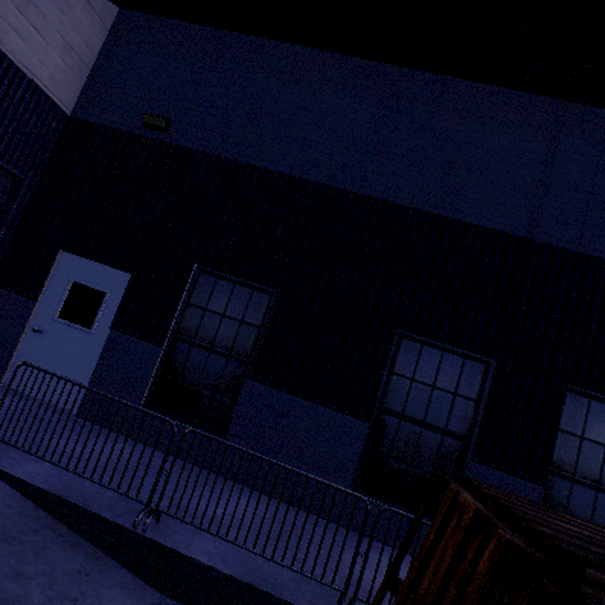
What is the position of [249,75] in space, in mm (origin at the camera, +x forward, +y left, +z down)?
(8730, 1008, -4254)

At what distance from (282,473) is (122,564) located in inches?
127

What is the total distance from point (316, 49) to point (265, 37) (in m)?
0.98

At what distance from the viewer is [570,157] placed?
26.1ft

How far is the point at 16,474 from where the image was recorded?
491cm

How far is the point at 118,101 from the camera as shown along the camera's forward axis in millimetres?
8890

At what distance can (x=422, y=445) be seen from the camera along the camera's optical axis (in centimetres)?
761

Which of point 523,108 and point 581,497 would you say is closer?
point 581,497

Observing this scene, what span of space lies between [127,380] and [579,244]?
7494mm

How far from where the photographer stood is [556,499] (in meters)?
7.34

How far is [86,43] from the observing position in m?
8.70

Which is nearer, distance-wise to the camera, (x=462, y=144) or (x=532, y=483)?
(x=532, y=483)

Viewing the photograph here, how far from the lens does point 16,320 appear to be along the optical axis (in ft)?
27.4

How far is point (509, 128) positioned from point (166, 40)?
6.55 metres

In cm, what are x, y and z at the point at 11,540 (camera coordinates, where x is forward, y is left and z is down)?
(412, 245, 197)

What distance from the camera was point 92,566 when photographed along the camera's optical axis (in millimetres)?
4406

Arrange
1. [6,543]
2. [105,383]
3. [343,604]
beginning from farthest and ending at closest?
[105,383] > [343,604] > [6,543]

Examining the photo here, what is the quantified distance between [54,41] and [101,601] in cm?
843

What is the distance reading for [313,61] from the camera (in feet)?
28.4

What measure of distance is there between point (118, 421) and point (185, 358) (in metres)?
1.44

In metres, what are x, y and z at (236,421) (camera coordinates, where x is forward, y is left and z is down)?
(7.75, 1.05, 1.82)

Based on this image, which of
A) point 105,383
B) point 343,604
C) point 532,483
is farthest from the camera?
point 105,383
